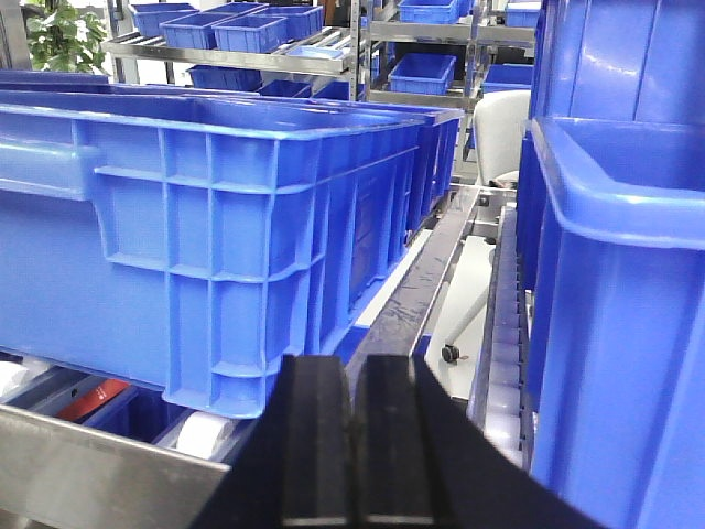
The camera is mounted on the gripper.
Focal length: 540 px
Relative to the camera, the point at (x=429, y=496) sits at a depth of 75 millimetres.
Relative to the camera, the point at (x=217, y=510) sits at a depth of 69 millimetres.
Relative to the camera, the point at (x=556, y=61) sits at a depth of 576 millimetres.
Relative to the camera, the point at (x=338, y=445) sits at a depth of 84 millimetres.
